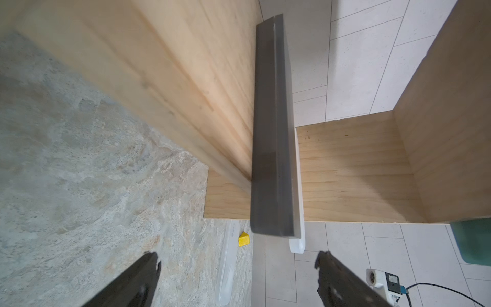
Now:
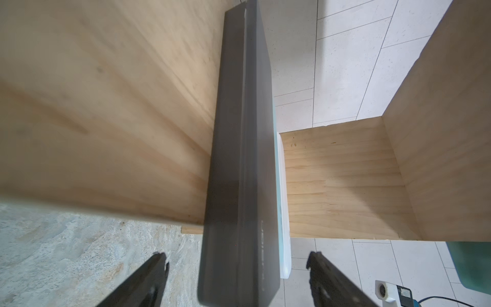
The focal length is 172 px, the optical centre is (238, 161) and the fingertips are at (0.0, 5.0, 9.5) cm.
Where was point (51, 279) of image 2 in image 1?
[112, 239]
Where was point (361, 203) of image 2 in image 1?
[371, 190]
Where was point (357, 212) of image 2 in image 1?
[367, 198]
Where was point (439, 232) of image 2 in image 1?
[443, 213]
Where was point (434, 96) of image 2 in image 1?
[439, 90]
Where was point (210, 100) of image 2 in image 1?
[251, 96]
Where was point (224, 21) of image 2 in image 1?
[256, 33]
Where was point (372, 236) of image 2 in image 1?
[380, 220]
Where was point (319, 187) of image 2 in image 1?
[331, 176]
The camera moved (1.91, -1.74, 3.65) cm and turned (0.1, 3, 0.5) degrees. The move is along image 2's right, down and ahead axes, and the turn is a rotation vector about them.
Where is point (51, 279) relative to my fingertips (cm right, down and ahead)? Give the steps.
Match in image 1: (112, 239)
Lens distortion: small
Corrected for the turn = (112, 239) rotated by (-0.1, -3, -0.5) degrees = (98, 244)
Shift in x = 98 − 51 = 47 px
Pixels from centre = 98 − 238 = -140 px
Depth = (focal length × move right − pixels from centre × move ahead) / shift = (172 × 1.91 − (-140) × 3.65) / 47 = (328.52 − (-511)) / 47 = 839.52 / 47 = 17.9 cm
Right of the camera ≈ -19.6 cm
Down from the camera ≈ 11.5 cm
Offset = (right, down, depth) − fingertips = (-19.6, 11.5, 17.9) − (0.0, 5.0, 9.5) = (-19.6, 6.5, 8.4) cm
Is that point where the fingertips would close? no
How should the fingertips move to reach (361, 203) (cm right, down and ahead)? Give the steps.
Match in image 1: (371, 190)
Lens distortion: small, but non-square pixels can throw off triangulation
Estimated depth ≈ 27.5 cm
Right of the camera ≈ 19.7 cm
Down from the camera ≈ 6.2 cm
Offset = (right, down, depth) − fingertips = (19.7, 6.2, 27.5) − (0.0, 5.0, 9.5) = (19.7, 1.2, 18.0) cm
Is that point where the fingertips would close? no
